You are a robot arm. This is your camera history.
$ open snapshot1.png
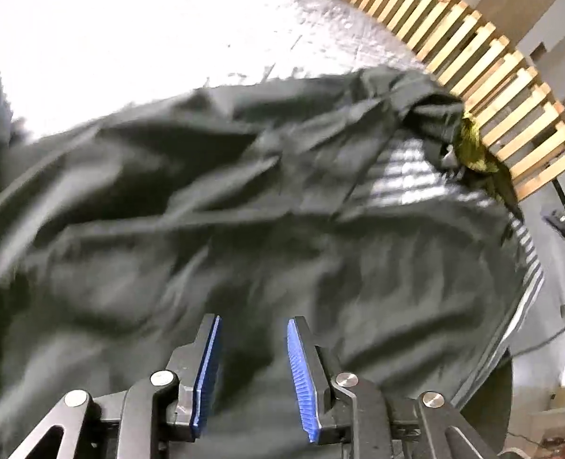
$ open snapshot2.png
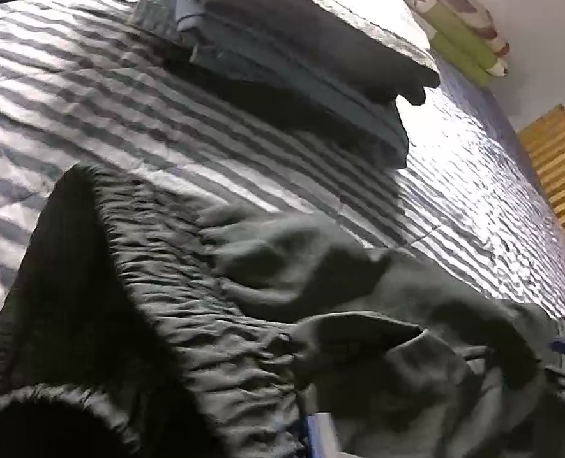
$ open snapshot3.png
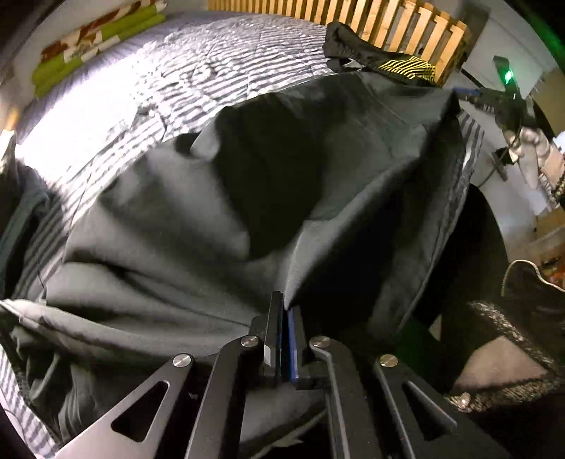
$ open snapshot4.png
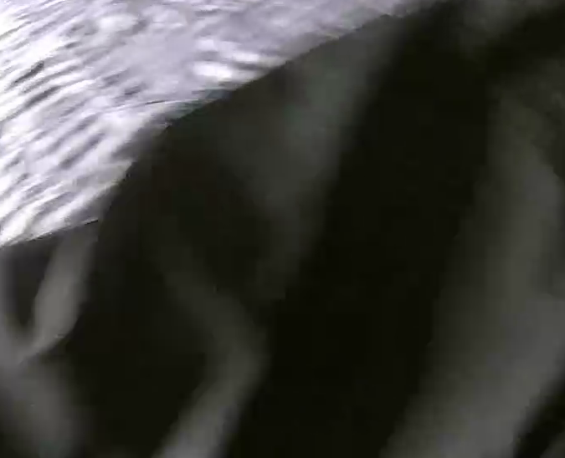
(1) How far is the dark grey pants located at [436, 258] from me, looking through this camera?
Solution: Around 8.1in.
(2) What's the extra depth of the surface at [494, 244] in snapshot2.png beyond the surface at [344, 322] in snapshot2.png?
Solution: Around 15.1in.
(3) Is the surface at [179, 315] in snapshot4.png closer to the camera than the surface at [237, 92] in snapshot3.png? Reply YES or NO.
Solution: YES.
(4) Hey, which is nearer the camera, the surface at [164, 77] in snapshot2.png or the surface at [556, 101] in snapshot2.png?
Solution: The surface at [164, 77] in snapshot2.png.
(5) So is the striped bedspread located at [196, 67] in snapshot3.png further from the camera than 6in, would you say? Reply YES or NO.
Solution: YES.
